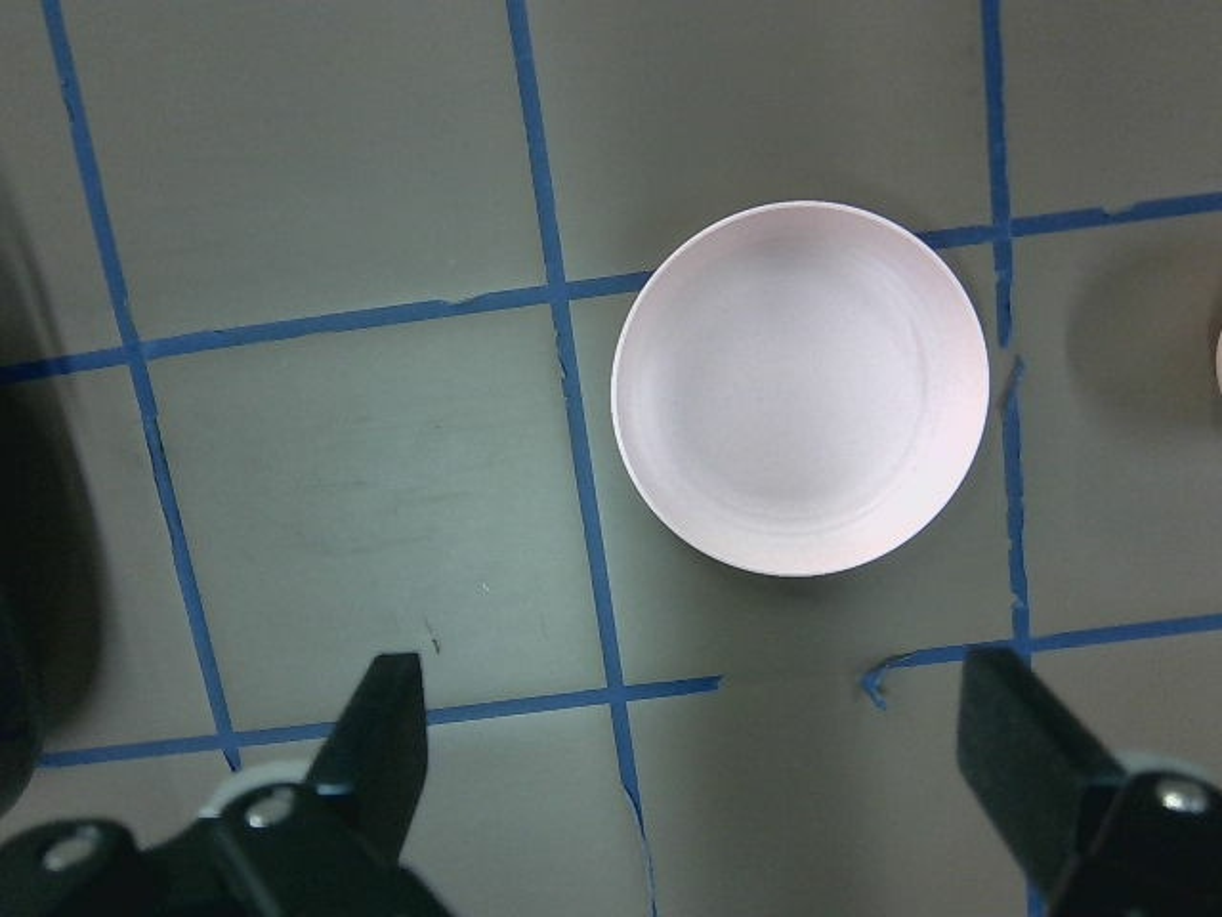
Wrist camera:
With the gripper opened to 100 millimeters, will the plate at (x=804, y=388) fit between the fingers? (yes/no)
No
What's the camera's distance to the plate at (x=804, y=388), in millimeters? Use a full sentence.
Looking through the camera, the plate at (x=804, y=388) is about 488 millimeters away.
